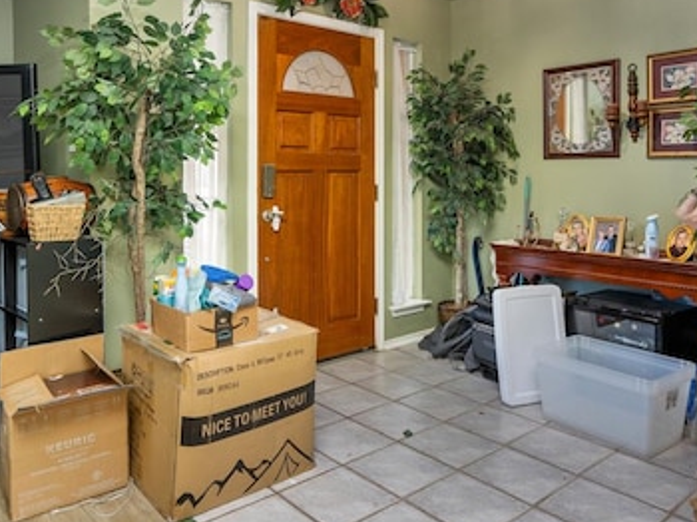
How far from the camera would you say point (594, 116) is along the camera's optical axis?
354cm

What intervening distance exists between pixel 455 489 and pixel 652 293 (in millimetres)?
1833

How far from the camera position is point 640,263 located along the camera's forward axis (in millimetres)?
3113

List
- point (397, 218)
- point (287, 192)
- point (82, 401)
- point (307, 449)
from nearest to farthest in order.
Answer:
point (82, 401), point (307, 449), point (287, 192), point (397, 218)

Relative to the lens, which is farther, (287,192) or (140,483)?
(287,192)

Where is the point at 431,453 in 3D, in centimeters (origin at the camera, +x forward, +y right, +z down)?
(252, 33, 77)

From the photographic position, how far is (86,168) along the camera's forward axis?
7.49 ft

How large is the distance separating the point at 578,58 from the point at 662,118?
62 centimetres

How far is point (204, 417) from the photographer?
1.97 metres

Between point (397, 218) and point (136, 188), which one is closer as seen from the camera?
point (136, 188)

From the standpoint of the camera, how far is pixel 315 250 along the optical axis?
3.49 metres

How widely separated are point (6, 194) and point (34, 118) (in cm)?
45

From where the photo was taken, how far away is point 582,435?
8.92 feet

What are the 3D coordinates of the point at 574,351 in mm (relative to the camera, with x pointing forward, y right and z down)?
(2929, 1073, 413)

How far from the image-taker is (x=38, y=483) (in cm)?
196

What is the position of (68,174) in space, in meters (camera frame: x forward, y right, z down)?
(2.78, -1.42, -0.44)

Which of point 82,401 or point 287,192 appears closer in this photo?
point 82,401

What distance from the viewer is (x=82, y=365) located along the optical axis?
234 centimetres

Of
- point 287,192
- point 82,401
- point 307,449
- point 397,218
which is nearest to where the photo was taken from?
point 82,401

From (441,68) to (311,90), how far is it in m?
1.22

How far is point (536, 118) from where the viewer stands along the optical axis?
3807 mm

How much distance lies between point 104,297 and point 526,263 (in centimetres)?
239

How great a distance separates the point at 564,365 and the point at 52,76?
285cm
